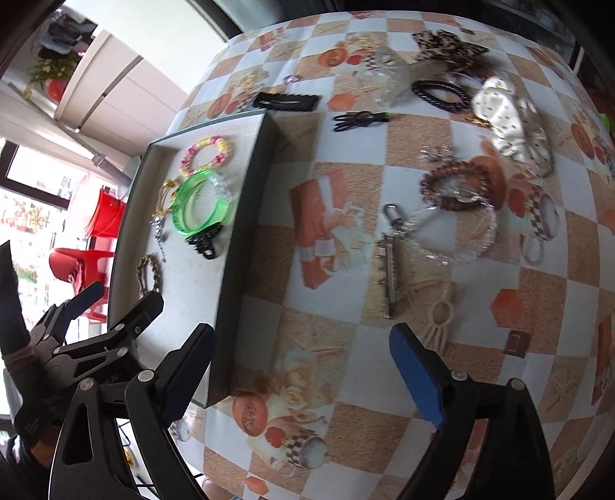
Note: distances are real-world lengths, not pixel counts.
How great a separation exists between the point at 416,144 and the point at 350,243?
4.34 inches

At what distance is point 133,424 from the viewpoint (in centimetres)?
4.4

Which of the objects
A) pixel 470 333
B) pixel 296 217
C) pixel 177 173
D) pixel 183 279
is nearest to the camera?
pixel 470 333

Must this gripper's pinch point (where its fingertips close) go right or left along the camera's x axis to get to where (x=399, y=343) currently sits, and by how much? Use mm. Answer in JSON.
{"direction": "right", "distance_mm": 44}

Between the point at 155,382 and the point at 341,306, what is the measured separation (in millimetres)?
140

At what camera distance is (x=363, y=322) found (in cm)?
16.9

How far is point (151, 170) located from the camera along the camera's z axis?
0.283 m

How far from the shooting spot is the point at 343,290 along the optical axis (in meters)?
0.179

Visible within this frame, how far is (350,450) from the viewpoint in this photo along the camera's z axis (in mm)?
151

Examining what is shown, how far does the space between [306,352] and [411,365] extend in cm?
10.9

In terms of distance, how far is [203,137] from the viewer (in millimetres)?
254

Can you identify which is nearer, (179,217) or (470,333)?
(470,333)

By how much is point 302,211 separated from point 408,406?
0.185 meters

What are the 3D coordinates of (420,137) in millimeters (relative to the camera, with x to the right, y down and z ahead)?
(107, -113, 172)

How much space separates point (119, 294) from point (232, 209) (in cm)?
21.6

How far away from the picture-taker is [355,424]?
156 mm

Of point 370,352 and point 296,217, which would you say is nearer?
point 370,352

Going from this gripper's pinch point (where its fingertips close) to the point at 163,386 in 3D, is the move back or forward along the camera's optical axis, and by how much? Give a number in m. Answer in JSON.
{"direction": "back", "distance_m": 0.065}

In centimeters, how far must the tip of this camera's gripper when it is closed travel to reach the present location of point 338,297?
5.8

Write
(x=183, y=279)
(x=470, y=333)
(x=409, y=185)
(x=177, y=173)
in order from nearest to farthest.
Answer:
1. (x=470, y=333)
2. (x=409, y=185)
3. (x=183, y=279)
4. (x=177, y=173)

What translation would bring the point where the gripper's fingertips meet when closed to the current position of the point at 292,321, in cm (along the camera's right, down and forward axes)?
(-0.8, 1.2, 6.0)

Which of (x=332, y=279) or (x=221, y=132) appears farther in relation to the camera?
(x=221, y=132)

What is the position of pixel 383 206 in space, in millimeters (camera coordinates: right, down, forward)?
(65, -44, 176)

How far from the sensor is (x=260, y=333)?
19.9 centimetres

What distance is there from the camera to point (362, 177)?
187mm

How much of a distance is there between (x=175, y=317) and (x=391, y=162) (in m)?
0.268

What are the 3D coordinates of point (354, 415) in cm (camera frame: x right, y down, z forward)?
(4.3, 12.3, 15.8)
